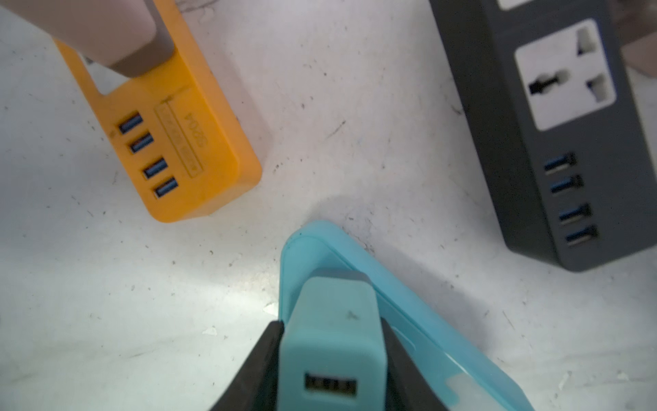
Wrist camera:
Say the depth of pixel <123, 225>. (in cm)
14.0
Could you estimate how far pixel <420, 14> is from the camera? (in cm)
12.6
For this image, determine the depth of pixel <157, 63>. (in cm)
10.1
